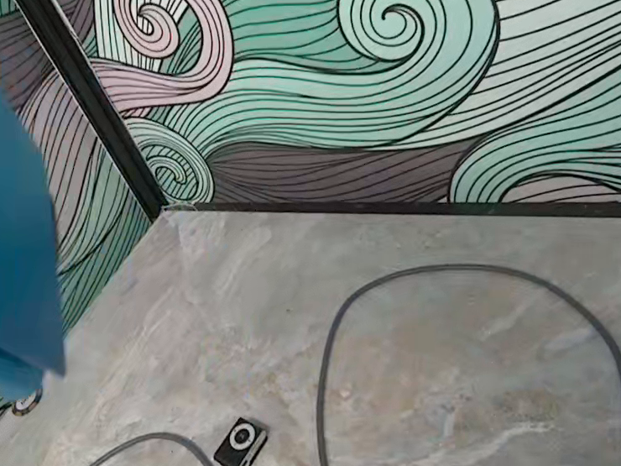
quick check: the point at (594, 306) or the point at (279, 262) closer to cam?
point at (594, 306)
What is the distance between the camera and the point at (112, 405) (cm)? Roughly is fine. Leave out the unit.
56
What's the distance from my viewpoint to the point at (305, 338) (cm)? Roughly is fine. Leave out the unit.
55
